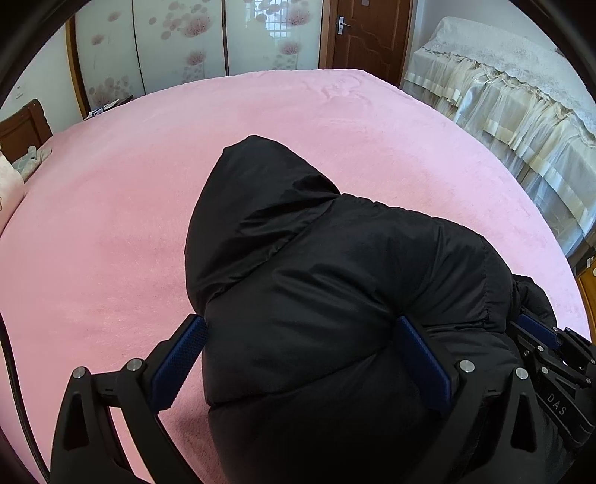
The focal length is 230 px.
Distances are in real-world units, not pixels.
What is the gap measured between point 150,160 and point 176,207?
148 mm

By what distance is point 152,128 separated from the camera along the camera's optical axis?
0.358m

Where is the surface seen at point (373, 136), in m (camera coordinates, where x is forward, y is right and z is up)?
(0.286, 0.108, 0.166)

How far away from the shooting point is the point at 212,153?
0.843 feet

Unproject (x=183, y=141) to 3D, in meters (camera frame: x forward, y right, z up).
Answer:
(0.290, -0.174, 0.170)

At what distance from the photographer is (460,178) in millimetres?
232

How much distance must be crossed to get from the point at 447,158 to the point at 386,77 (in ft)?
8.497

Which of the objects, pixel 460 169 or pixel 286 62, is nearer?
pixel 460 169

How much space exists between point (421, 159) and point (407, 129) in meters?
0.110

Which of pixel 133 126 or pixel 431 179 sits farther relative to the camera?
pixel 133 126

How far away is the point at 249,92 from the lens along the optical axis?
0.477 m

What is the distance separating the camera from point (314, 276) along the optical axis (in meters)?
0.103

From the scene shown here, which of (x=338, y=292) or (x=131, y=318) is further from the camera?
(x=131, y=318)

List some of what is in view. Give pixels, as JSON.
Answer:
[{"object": "pink bed", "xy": [112, 223]}, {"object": "black puffer jacket", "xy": [335, 298]}]

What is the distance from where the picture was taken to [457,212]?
19.1 centimetres

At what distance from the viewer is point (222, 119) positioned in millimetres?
341

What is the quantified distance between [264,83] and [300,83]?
113 mm

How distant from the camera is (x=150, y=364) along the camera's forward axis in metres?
0.065
